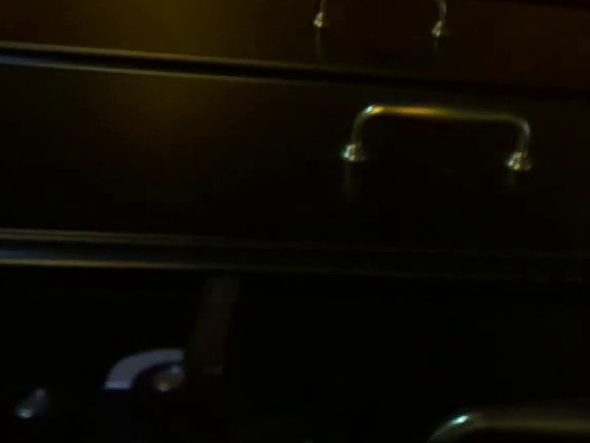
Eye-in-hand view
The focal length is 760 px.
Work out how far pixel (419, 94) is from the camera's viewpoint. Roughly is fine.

53cm

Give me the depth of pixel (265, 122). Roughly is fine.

46cm

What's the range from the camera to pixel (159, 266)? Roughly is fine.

34cm

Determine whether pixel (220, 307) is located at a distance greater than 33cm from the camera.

nope

